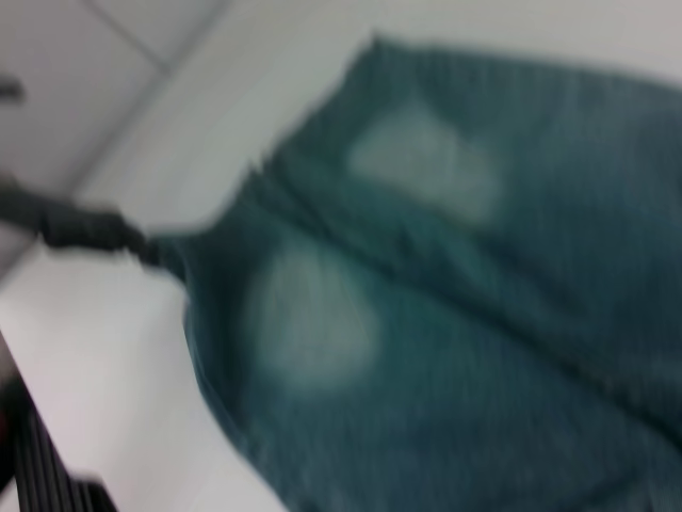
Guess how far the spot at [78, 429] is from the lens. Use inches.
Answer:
22.9 in
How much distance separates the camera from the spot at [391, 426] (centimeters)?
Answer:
38.3 cm
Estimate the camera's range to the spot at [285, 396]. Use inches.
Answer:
17.7 in
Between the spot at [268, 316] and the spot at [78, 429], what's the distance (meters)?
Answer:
0.221 m
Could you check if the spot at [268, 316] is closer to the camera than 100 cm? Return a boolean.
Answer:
True
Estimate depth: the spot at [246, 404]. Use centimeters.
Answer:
46.9 cm
